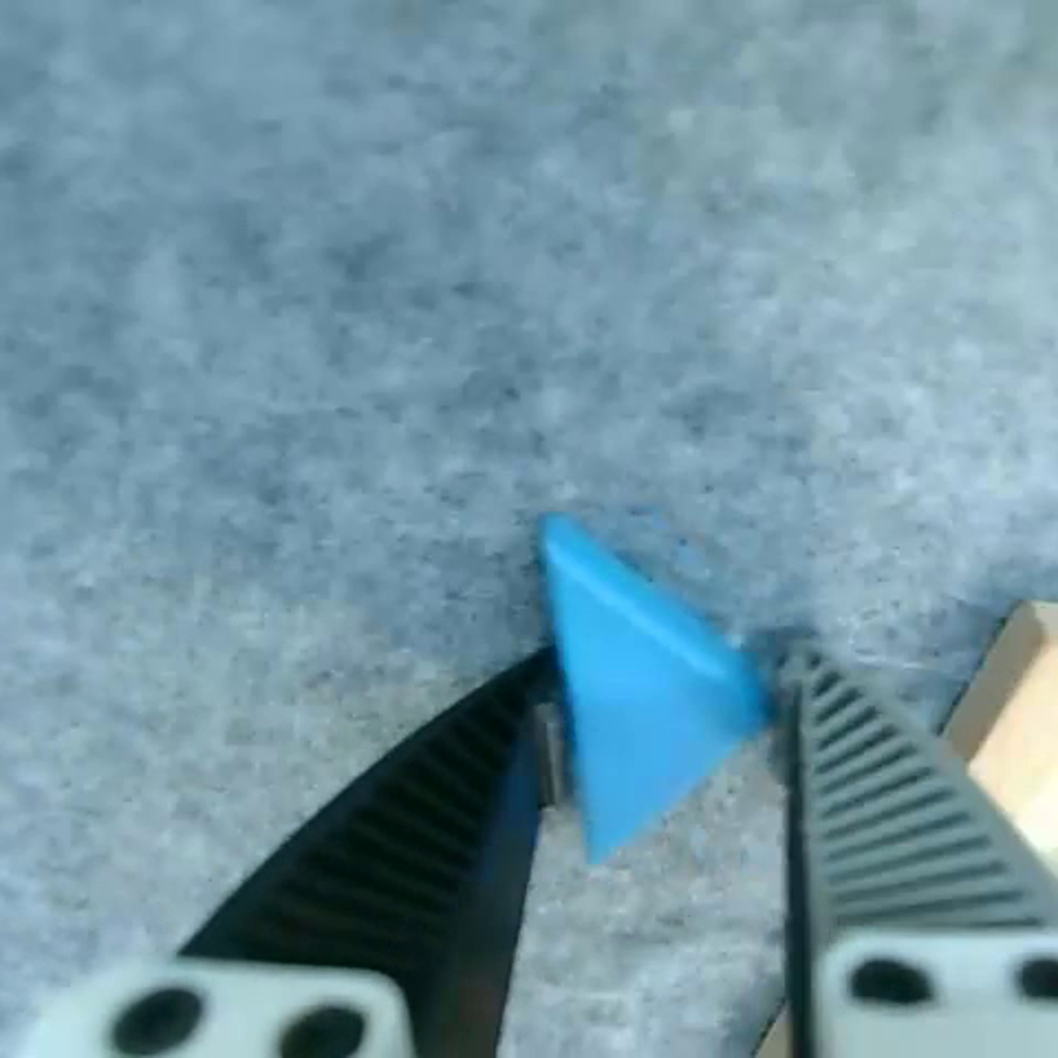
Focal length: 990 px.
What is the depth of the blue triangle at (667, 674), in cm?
12.4
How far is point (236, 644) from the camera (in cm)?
13.3
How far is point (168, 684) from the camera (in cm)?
13.6
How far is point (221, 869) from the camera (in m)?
0.15
